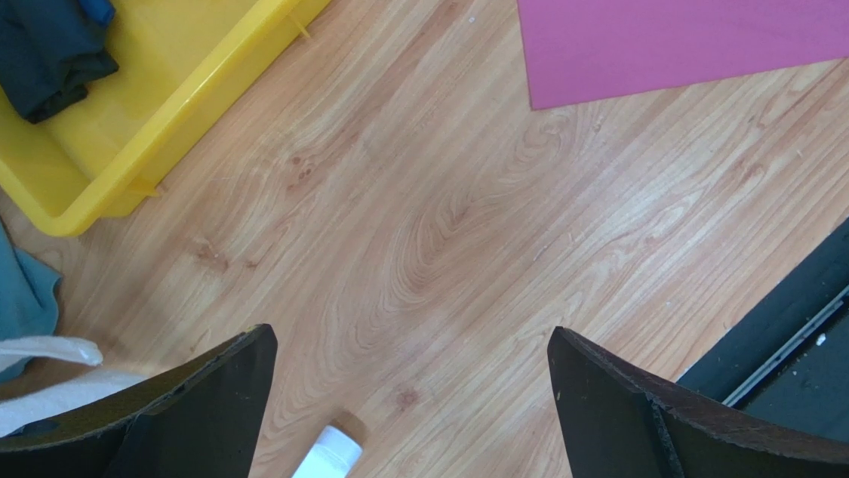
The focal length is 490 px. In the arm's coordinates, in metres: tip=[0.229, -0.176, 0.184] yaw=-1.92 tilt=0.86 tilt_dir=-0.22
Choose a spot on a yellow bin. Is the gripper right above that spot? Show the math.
Yellow bin: at (79, 164)
Going straight down, the gripper lands at: (454, 297)
Error right in the image ≈ -0.273 m
Error up in the image ≈ 0.092 m
Image right, in the arm's axes = (cos(yaw), sin(yaw)) = (cos(-1.92), sin(-1.92)) = (-0.342, -0.940)
Image up, in the arm's axes = (-sin(yaw), cos(yaw)) = (0.940, -0.342)
Move = error right × image right + error up × image up = -0.273 × (-0.342, -0.940) + 0.092 × (0.940, -0.342) = (0.180, 0.225) m
Goal = tip + move = (0.229, -0.176) + (0.180, 0.225) = (0.409, 0.049) m
Distance to move = √(0.180² + 0.225²) = 0.288 m
Lined up (within 0.02 m)? 0.288 ≥ 0.02, so no
